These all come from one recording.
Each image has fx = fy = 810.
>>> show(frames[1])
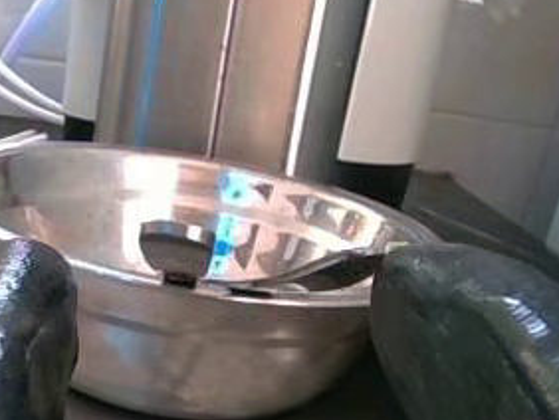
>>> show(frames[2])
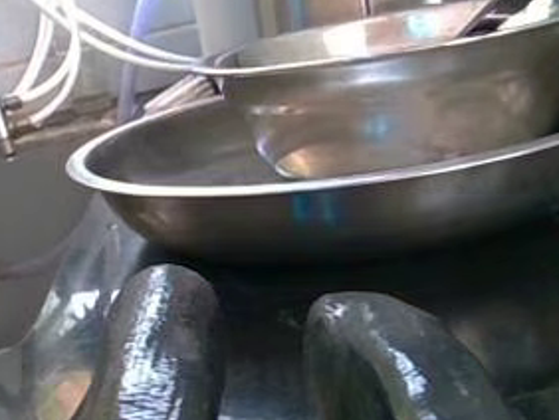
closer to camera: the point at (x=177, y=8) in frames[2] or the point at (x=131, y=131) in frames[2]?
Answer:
the point at (x=131, y=131) in frames[2]
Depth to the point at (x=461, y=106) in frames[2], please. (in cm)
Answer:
around 24.4 centimeters
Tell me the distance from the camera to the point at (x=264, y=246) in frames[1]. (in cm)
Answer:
around 24.9 centimeters
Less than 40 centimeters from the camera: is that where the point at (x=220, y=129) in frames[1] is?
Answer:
yep
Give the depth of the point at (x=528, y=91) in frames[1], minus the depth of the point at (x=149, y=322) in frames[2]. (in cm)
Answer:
52.2 centimeters
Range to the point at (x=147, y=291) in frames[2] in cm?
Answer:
around 9.0 centimeters
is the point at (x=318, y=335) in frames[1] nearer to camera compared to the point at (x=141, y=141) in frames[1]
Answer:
yep
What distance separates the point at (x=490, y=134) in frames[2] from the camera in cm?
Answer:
around 24.9 centimeters
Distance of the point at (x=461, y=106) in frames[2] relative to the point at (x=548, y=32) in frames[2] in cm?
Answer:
around 2.9 centimeters
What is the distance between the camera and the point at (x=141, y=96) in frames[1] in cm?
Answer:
around 31.7 centimeters
